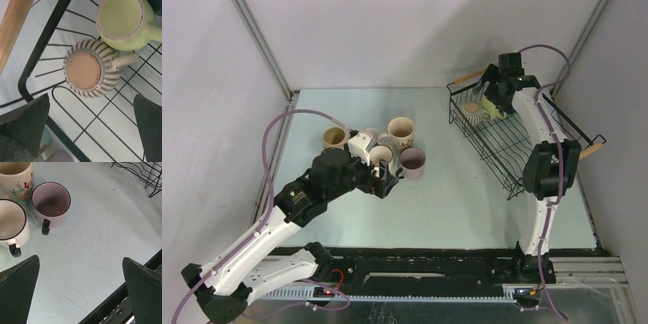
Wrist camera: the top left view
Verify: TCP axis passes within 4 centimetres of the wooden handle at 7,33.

no

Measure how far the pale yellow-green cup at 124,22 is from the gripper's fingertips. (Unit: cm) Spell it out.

ten centimetres

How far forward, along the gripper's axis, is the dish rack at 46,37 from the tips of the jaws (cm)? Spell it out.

eight centimetres

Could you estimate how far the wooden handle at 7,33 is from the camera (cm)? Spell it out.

fifteen centimetres

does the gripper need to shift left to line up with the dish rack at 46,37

yes

